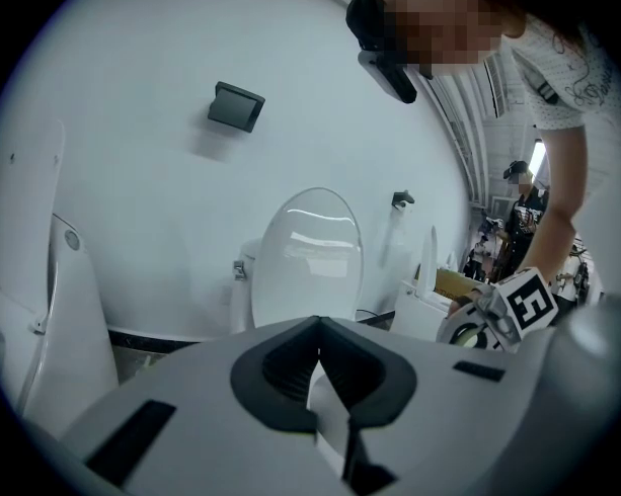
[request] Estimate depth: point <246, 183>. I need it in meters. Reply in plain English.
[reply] In this image, the depth of point <246, 183> is roughly 0.522 m.
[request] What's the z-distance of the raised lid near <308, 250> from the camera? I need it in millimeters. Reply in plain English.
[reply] The estimated depth of the raised lid near <308, 250> from the camera is 394 mm.
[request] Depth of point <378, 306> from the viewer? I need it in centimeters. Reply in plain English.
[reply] The depth of point <378, 306> is 121.7 cm.
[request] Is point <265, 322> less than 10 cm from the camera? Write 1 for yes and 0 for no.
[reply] 0
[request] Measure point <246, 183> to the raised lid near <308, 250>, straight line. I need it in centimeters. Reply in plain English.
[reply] Measured point to point, point <246, 183> and the raised lid near <308, 250> are 36.3 cm apart.
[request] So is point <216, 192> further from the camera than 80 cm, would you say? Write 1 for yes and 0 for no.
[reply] 0
